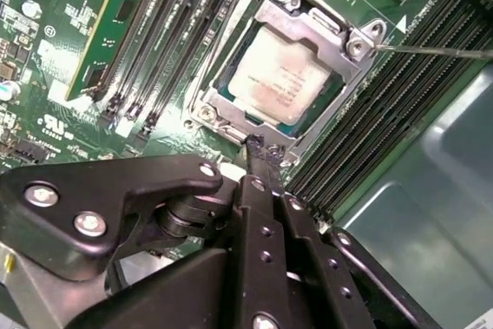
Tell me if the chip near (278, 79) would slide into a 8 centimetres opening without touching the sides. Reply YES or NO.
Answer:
YES
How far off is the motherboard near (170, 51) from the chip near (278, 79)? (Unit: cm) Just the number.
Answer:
5.6
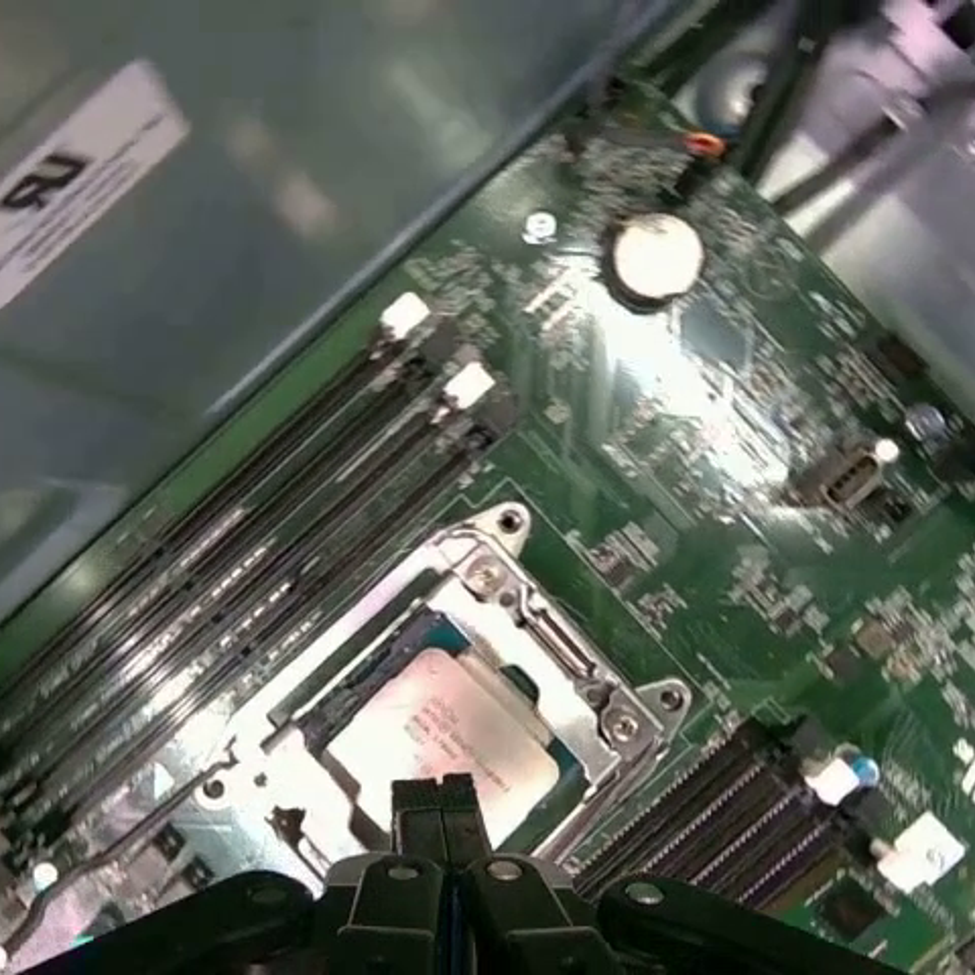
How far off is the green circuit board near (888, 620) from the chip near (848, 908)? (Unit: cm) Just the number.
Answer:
6.4
